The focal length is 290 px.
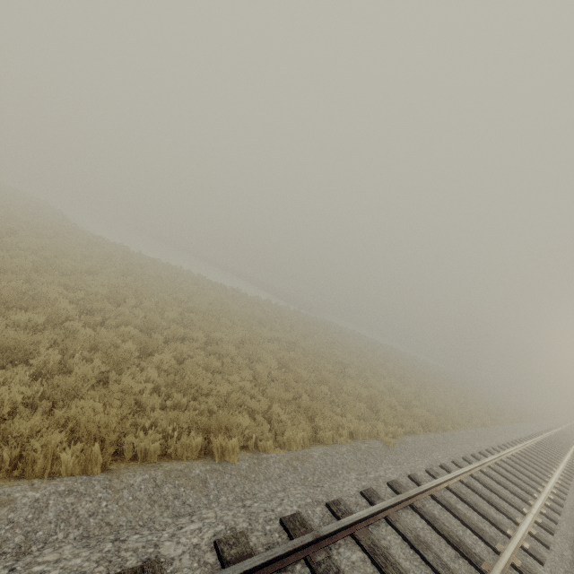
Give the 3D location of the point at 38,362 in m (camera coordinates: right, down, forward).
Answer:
(-5.07, 1.54, 5.85)

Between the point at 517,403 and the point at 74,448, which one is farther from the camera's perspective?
the point at 517,403

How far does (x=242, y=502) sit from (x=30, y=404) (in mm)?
4051

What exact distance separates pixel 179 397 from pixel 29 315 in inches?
162

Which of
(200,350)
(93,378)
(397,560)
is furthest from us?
(200,350)

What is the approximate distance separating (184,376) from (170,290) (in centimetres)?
995

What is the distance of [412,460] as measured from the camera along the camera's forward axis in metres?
8.16

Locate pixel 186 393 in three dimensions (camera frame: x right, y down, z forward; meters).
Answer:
(-2.55, 2.71, 7.31)

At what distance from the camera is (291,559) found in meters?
3.54

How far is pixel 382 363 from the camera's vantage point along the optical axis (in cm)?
2356

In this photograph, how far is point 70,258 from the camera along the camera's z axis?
1381 centimetres

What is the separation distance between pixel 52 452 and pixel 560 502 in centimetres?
1430

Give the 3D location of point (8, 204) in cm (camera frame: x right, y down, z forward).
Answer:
(-1986, -592, 2047)

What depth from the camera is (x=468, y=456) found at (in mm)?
10227

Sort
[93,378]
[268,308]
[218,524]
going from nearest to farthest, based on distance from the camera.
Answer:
1. [218,524]
2. [93,378]
3. [268,308]

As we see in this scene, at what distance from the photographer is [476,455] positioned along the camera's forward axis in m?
10.6

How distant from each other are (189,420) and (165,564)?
2.88 metres

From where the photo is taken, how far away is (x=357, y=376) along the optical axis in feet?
54.9

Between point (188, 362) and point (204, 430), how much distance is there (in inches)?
107

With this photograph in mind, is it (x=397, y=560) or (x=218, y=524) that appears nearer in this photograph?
(x=218, y=524)

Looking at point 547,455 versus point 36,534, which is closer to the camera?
point 36,534

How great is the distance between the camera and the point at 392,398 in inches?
547

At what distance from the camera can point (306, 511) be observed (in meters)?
4.50
